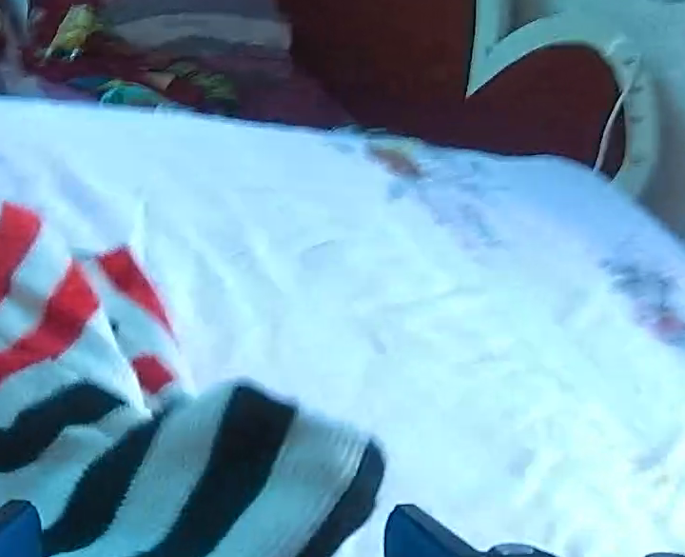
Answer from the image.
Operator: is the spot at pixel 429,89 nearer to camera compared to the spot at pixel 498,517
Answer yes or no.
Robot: no
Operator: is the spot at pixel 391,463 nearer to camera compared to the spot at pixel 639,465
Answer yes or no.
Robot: yes
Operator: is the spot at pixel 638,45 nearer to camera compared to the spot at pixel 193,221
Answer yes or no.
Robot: no
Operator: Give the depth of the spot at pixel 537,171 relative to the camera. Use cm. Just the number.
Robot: 86.1
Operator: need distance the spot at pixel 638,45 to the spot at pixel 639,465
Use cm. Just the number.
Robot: 97.8
